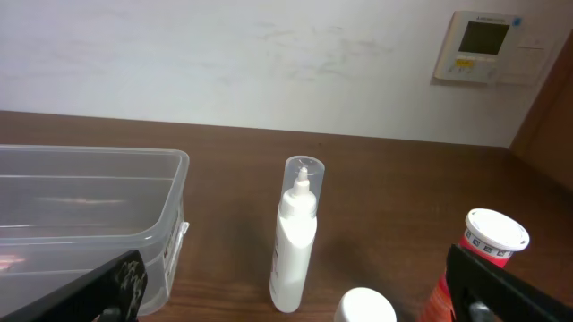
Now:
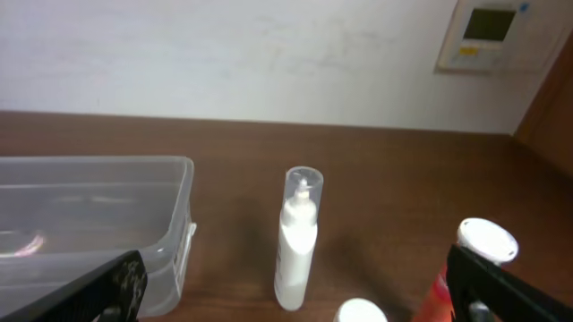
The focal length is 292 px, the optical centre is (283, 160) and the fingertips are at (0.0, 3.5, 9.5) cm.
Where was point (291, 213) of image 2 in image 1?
[290, 203]
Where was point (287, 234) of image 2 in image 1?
[286, 227]
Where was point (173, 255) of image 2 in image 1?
[163, 247]
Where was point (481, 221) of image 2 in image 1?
[489, 211]
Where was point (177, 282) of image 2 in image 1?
[166, 278]
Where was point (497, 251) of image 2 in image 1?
[508, 240]
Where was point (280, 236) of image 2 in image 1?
[278, 230]
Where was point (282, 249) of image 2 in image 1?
[279, 244]
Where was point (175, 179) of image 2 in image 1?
[169, 173]
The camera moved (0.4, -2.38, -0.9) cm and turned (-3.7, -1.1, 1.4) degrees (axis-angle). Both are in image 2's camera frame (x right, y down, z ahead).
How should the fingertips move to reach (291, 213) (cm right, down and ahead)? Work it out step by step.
Same point in image 1: (290, 203)
Lens distortion: small
With the camera's turn undone = (290, 203) rotated by (3.7, 1.1, -1.4) degrees = (296, 184)
Disparity in y = 184 - 213 = -29 px
Pixels from centre = 184 - 160 = 24 px
Depth = (focal length × move down - pixels from centre × move ahead) / disparity = (292 × (-2.38) - 24 × (-0.9)) / (-29) = (-694.96 - (-21.6)) / (-29) = -673.36 / (-29) = 23.2 cm
Right of the camera = (x - centre x) × depth / focal length = (291 - 283) × 23.2 / 292 = 0.6 cm
Down from the camera = (y - centre y) × depth / focal length = (213 - 160) × 23.2 / 292 = 4.2 cm
From the fingertips = (right, down, depth) - fingertips = (0.6, 4.2, 23.2) - (0.0, 3.5, 9.5) = (0.6, 0.7, 13.7) cm
Would the fingertips close on that exact spot? no
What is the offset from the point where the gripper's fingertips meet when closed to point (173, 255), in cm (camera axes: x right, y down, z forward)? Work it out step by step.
Same point in image 1: (163, 247)
Lens distortion: small
With the camera's turn undone = (163, 247) rotated by (3.7, 1.1, -1.4) degrees = (173, 229)
Disparity in y = 229 - 255 = -26 px
Pixels from centre = 229 - 160 = 69 px
Depth = (focal length × move down - pixels from centre × move ahead) / disparity = (292 × (-2.38) - 69 × (-0.9)) / (-26) = (-694.96 - (-62.1)) / (-26) = -632.86 / (-26) = 24.3 cm
Right of the camera ≈ -9.3 cm
Down from the camera ≈ 8.0 cm
From the fingertips = (right, down, depth) - fingertips = (-9.3, 8.0, 24.3) - (0.0, 3.5, 9.5) = (-9.3, 4.5, 14.8) cm
Would the fingertips close on that exact spot? no
